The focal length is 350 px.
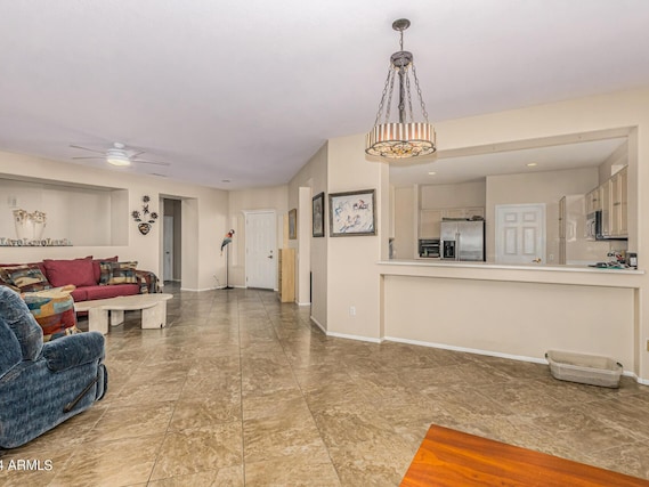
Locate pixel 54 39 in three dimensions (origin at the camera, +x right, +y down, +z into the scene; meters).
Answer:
(-1.71, -1.30, 2.27)

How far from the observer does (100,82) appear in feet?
9.47

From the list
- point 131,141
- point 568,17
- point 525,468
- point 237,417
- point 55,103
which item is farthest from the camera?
point 131,141

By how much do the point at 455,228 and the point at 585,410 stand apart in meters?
4.27

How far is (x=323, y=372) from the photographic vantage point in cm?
323

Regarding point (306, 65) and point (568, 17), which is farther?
point (306, 65)

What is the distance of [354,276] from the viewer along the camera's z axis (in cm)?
430

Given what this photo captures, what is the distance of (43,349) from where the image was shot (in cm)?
227

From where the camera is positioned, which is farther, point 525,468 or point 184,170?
point 184,170

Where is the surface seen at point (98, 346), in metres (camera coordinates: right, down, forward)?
(-1.63, 0.74, 2.58)

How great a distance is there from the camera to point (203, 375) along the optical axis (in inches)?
125

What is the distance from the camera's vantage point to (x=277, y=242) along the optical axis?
828 cm

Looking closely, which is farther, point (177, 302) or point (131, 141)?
point (177, 302)

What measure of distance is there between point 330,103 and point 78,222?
6002 millimetres

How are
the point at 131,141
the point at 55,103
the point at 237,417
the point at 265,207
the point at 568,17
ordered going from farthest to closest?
the point at 265,207 → the point at 131,141 → the point at 55,103 → the point at 237,417 → the point at 568,17

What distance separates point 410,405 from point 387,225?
7.56ft

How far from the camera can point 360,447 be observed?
2.05m

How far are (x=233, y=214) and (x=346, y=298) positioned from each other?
17.7 feet

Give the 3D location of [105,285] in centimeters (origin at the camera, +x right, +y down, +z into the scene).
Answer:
(-355, 69, 579)

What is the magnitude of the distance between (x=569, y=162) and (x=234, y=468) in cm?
583

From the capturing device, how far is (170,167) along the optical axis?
6117mm

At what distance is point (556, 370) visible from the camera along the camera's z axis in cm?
297

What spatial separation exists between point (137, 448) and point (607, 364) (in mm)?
3791
